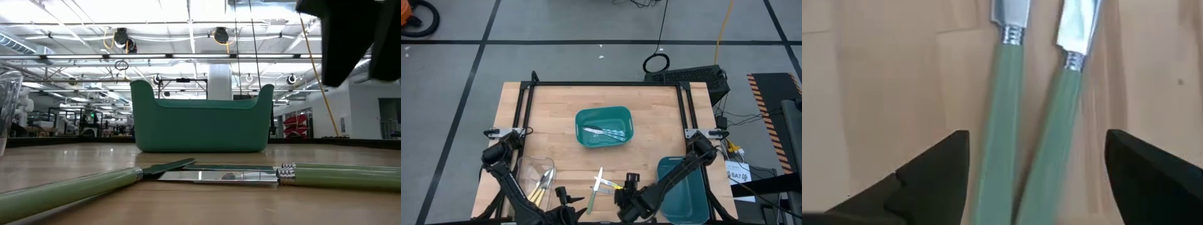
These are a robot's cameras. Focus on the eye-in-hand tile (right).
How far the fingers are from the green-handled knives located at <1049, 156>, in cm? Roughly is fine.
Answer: 5
